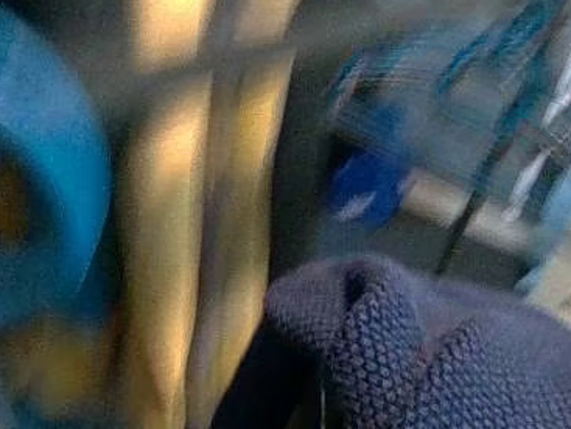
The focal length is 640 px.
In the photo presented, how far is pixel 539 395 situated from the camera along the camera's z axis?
0.229 feet

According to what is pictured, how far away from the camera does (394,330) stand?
2.78 inches

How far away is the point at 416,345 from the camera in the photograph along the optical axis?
0.07 metres

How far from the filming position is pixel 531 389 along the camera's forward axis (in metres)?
0.07

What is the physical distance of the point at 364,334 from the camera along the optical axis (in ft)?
0.23

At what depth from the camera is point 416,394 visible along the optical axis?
0.215ft

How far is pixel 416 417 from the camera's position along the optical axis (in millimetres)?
63
